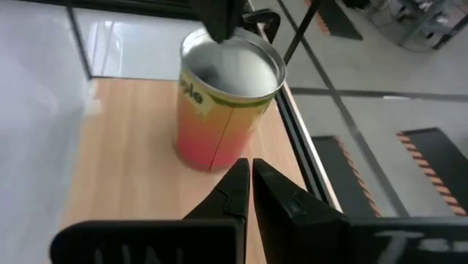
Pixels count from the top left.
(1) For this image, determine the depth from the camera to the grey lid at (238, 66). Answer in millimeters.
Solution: Roughly 150 millimeters from the viewpoint.
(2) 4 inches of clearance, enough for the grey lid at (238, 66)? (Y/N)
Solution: Y
